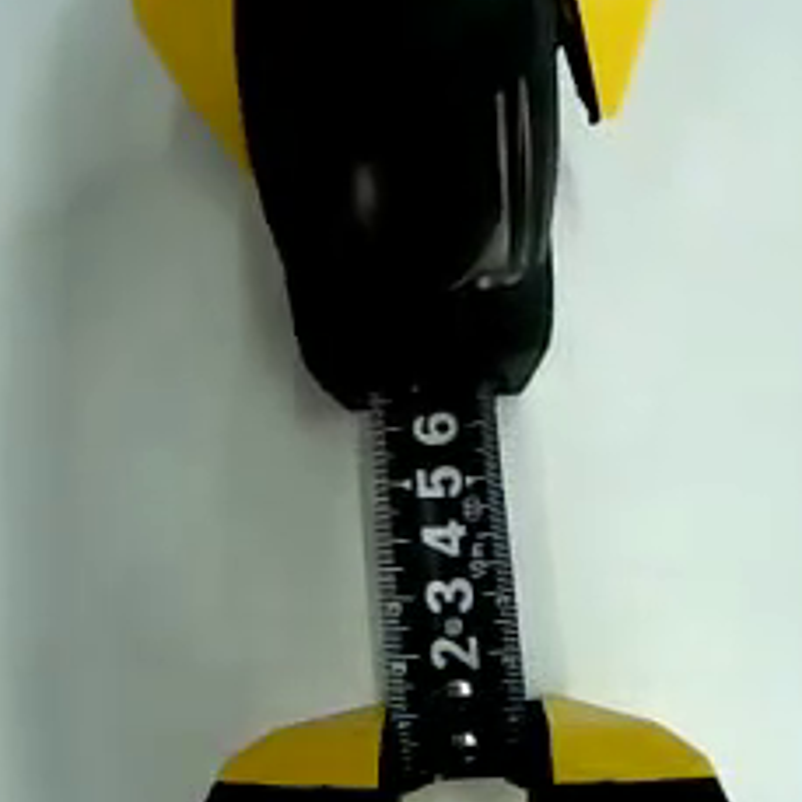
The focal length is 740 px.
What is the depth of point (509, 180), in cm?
10.0
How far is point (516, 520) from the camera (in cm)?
13.7
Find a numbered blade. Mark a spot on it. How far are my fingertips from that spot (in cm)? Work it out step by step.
Where the fingertips would meet: pixel (494, 699), depth ≈ 12.5 cm
Numbered blade: pixel (436, 443), depth ≈ 13.1 cm
Ahead = object depth - fingertip depth = 13.1 - 12.5 = 0.6 cm
Right of the fingertips ≈ -1.0 cm
Down from the fingertips ≈ -4.7 cm
Distance = √(ahead² + right² + down²) = √(0.6² + (-1.0)² + (-4.7)²) = 4.8 cm
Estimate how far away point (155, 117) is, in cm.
18.1
